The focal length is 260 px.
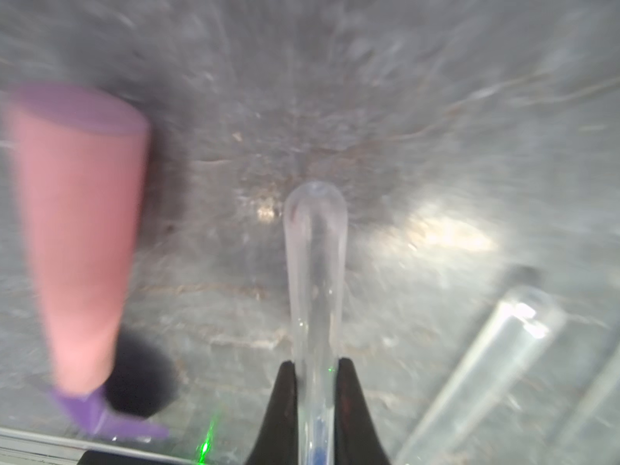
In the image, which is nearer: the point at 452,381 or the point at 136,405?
the point at 452,381

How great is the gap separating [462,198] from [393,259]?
2.7 centimetres

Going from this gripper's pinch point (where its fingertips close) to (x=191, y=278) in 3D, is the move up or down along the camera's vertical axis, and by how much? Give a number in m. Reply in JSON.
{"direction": "up", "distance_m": 0.032}

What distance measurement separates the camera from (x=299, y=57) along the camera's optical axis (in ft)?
0.203

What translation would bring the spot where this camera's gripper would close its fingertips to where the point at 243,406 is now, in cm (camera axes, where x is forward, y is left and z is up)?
(5.5, 3.8, -4.4)

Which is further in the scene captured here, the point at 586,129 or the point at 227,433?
the point at 227,433

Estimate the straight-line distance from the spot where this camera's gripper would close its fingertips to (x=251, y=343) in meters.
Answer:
0.036

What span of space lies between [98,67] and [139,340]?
11.3cm

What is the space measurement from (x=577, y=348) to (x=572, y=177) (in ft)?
0.234

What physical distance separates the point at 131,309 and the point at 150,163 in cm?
7.1

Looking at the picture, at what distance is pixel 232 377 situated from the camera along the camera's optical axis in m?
0.136

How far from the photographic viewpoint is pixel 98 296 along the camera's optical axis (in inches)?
3.07

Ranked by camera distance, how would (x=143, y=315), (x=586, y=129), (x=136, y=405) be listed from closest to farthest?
(x=586, y=129), (x=143, y=315), (x=136, y=405)

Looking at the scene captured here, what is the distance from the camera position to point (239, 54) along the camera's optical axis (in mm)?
63

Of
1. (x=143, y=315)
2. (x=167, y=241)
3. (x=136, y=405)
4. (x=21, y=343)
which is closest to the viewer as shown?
(x=167, y=241)

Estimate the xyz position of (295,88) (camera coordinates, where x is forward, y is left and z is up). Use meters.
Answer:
(0.065, 0.004, 0.034)

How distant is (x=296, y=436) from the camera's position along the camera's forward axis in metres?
0.068

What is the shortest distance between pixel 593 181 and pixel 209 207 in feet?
0.358

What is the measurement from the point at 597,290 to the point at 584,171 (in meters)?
0.044

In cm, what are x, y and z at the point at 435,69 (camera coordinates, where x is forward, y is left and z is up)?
(6.0, -2.9, 3.5)

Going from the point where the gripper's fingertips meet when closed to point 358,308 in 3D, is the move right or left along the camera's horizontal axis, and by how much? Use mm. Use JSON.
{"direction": "right", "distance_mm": 19}

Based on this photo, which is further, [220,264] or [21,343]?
[21,343]

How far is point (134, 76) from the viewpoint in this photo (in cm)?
6.7

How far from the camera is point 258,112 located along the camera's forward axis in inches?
2.71

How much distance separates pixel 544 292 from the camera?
8.9 cm

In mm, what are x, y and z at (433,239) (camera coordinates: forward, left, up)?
(83, -39, -2)

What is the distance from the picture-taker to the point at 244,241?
9.1 centimetres
